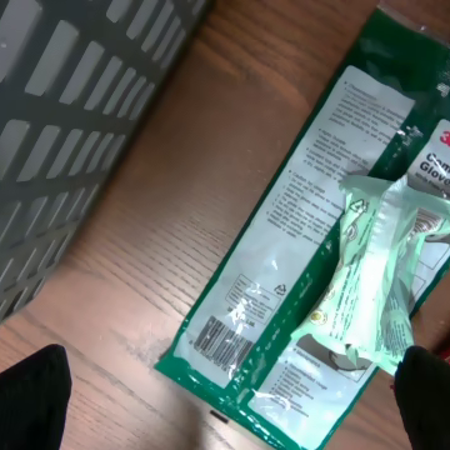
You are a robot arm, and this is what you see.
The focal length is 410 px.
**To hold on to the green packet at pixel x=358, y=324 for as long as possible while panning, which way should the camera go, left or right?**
Right.

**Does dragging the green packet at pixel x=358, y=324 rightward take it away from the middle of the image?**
Yes.

